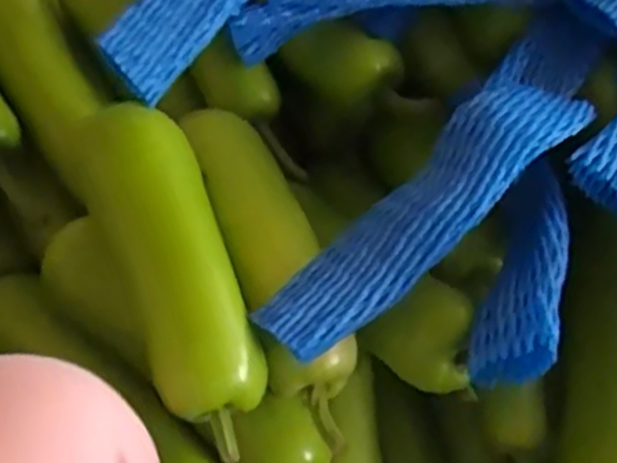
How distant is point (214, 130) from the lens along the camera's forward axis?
55.2 centimetres

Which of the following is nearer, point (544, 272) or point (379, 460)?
point (544, 272)

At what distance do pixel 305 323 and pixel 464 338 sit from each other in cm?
9.1

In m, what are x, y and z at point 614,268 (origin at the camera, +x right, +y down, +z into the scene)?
(0.195, 0.023, 0.536)

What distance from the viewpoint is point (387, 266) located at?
0.442 meters

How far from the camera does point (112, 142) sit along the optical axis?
488mm

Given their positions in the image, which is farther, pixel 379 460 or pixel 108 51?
pixel 379 460

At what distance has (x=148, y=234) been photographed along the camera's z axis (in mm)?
467

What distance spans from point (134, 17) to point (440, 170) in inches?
8.03

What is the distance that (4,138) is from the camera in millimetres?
567

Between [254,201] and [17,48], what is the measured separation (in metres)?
0.246

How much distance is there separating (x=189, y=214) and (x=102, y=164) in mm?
74

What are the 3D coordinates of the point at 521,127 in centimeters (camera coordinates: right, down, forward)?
(11.9, -5.8, 47.1)

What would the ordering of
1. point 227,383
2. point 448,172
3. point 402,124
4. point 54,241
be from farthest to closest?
1. point 402,124
2. point 54,241
3. point 448,172
4. point 227,383

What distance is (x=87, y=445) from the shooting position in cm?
36.0

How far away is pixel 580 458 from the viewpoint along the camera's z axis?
19.83 inches

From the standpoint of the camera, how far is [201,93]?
0.574 meters

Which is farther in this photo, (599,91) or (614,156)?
(599,91)

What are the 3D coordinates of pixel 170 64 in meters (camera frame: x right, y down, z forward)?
(-0.083, -0.101, 0.497)

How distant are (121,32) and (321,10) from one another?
0.137 meters

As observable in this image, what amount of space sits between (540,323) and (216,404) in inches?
6.51

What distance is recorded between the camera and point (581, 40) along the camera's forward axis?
56.1 centimetres

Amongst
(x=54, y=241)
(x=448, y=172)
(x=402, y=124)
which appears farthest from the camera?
(x=402, y=124)
